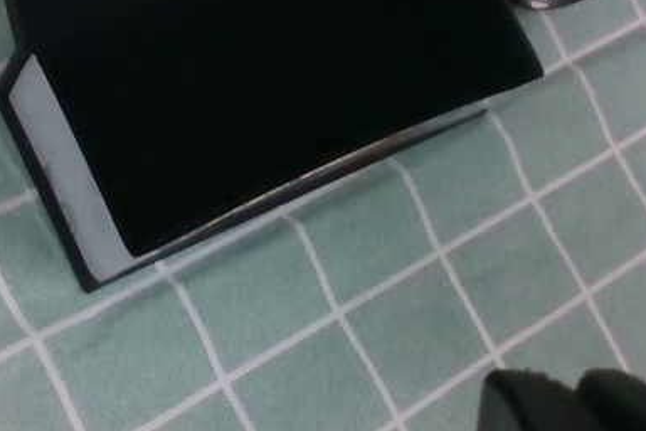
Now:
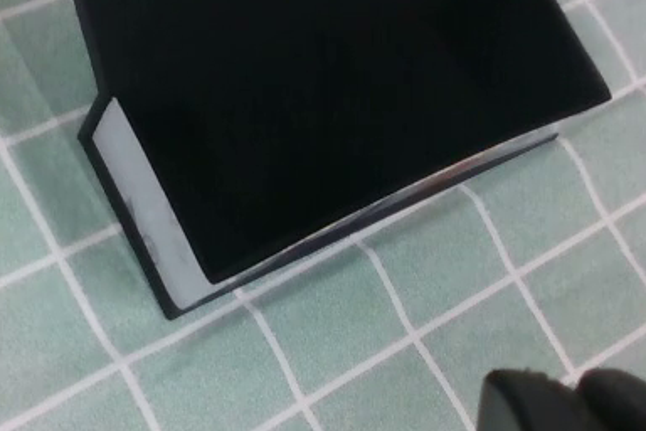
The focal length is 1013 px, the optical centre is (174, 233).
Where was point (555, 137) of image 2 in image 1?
[485, 112]
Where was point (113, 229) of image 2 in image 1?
[29, 196]
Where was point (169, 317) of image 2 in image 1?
[86, 290]
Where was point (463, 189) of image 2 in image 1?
[392, 162]
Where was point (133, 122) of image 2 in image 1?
[53, 82]
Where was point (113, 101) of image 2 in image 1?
[32, 59]
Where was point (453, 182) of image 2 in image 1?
[383, 155]
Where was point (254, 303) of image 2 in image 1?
[177, 277]
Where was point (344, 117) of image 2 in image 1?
[275, 84]
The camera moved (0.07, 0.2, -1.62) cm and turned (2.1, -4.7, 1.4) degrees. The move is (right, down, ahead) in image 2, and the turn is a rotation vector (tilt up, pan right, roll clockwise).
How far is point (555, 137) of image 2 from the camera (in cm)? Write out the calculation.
In image 1: (485, 112)
Lens distortion: small
With the camera's turn undone = (485, 112) rotated by (-2.1, 4.7, -1.4) degrees = (574, 138)
Parallax in x = 574 - 555 = 19 px
Pixels from centre = 574 - 174 = 400 px
Depth = (focal length × move right - pixels from centre × move ahead) / parallax = (1013 × 0.07 - 400 × (-1.62)) / 19 = (70.91 - (-648)) / 19 = 718.91 / 19 = 37.8 cm
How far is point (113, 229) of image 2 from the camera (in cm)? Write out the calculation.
In image 1: (29, 196)
Lens distortion: small
With the camera's turn undone = (29, 196) rotated by (-2.1, 4.7, -1.4) degrees = (113, 236)
Parallax in y = 236 - 229 = 7 px, too small to triangulate
Estimated depth ≈ 32.2 cm
